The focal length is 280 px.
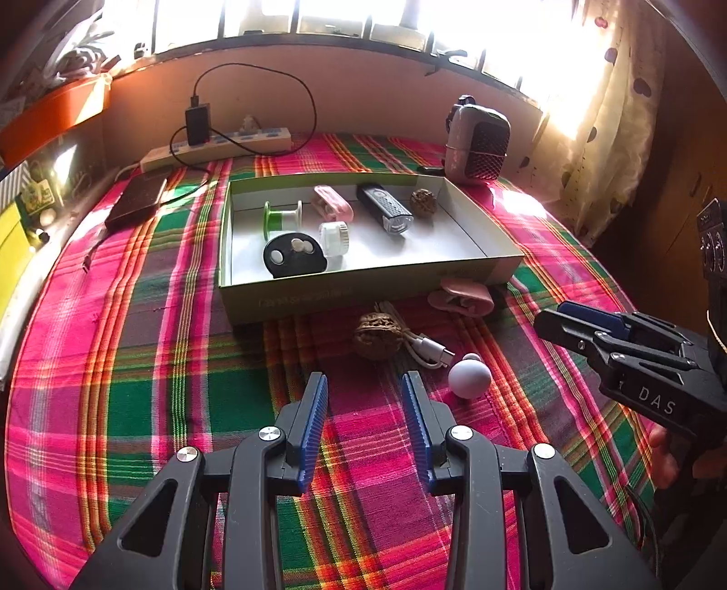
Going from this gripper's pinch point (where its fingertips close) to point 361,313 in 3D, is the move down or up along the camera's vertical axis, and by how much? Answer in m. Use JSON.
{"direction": "up", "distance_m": 0.031}

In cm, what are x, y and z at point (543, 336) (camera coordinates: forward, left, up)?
(14.8, -11.2, -1.8)

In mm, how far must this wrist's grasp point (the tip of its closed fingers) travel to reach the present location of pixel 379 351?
30

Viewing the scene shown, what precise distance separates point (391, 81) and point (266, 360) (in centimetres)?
57.5

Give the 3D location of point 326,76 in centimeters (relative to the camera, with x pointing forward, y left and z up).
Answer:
(39.4, 7.1, 44.4)

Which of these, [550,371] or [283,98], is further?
[283,98]

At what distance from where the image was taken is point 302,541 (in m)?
0.095

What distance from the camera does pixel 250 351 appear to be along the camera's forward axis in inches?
6.23

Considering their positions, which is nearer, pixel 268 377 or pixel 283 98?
pixel 268 377

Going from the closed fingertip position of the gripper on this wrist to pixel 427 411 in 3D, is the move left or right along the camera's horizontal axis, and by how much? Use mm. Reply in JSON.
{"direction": "right", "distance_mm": 22}

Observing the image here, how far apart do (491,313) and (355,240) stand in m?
0.133

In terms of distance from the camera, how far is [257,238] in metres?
0.224

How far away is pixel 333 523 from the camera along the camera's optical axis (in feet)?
0.342

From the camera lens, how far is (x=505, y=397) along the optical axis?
0.163 m

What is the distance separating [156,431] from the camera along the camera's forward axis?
0.113 m

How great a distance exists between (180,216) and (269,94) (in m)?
0.342

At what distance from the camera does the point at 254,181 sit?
23.2cm

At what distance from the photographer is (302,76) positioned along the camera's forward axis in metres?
0.384

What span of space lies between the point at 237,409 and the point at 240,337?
48mm

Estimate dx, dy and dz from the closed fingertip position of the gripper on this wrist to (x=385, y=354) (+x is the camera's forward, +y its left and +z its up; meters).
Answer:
(0.029, -0.013, 0.008)

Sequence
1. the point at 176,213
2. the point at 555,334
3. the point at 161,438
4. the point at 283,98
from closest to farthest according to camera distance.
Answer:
1. the point at 161,438
2. the point at 555,334
3. the point at 176,213
4. the point at 283,98

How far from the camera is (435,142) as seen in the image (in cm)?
56.5

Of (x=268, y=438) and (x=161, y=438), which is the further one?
(x=161, y=438)

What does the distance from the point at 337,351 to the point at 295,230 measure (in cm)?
10.6

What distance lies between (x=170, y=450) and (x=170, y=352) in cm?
6.3

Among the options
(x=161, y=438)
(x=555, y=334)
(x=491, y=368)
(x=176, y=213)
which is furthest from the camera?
(x=176, y=213)

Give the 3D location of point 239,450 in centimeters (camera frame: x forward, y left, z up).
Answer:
(6.7, 3.6, -4.1)
